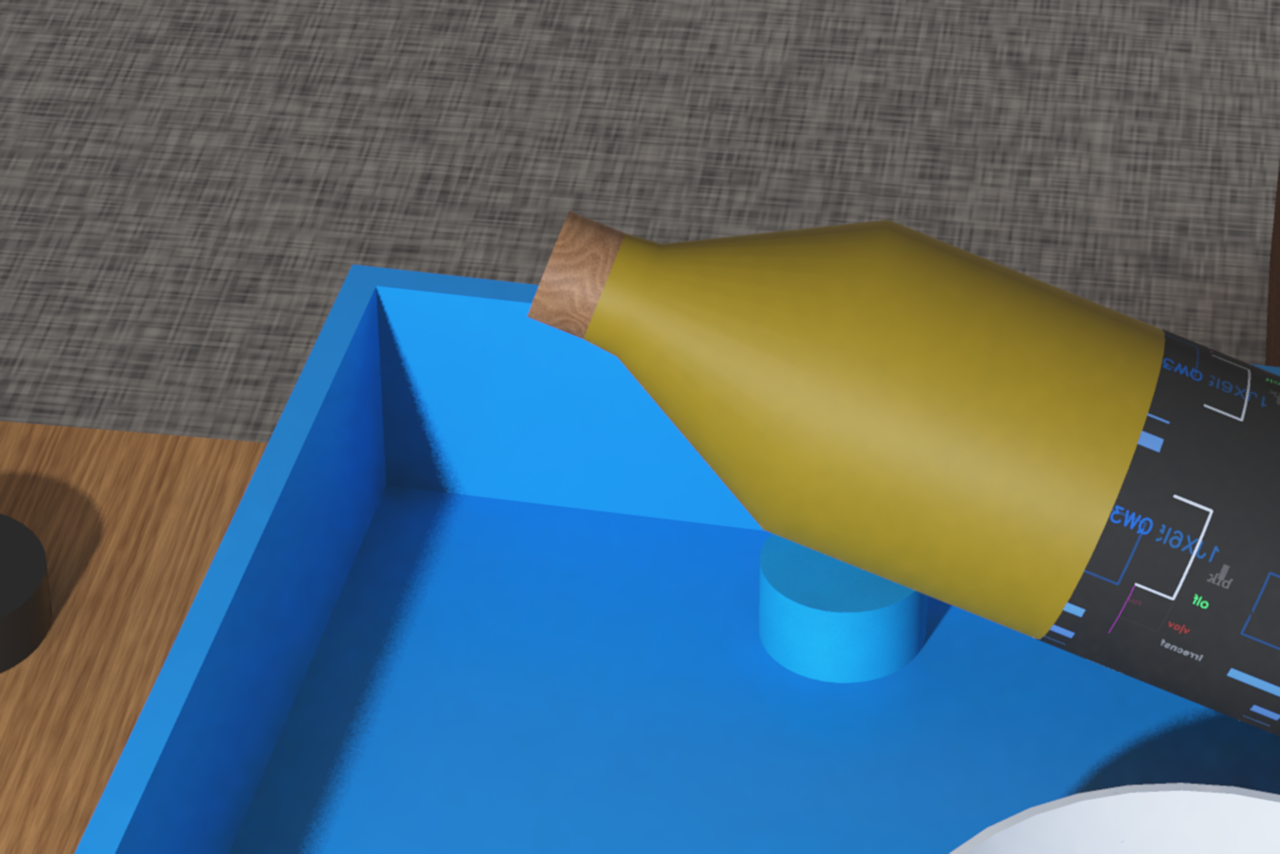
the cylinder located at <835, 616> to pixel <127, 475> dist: 23.5 centimetres
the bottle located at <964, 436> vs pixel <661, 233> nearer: the bottle located at <964, 436>
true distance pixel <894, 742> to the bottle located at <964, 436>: 13.2 centimetres
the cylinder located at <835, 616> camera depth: 117.6 centimetres
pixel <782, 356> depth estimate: 107.4 centimetres
